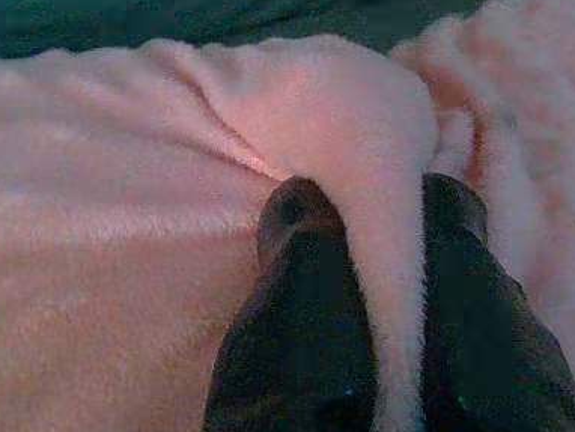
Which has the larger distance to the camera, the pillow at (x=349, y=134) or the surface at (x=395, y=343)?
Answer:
the pillow at (x=349, y=134)
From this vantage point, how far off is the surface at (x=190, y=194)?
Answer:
11.5 centimetres
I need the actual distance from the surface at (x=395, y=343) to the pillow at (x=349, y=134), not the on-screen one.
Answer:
3.7 centimetres
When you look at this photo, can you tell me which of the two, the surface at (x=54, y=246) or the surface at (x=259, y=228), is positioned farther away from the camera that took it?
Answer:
the surface at (x=54, y=246)
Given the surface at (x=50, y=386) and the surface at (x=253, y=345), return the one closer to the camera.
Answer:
the surface at (x=253, y=345)
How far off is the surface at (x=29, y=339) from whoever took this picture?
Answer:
9.5 centimetres
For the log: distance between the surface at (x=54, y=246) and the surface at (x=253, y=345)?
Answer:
6.0 centimetres
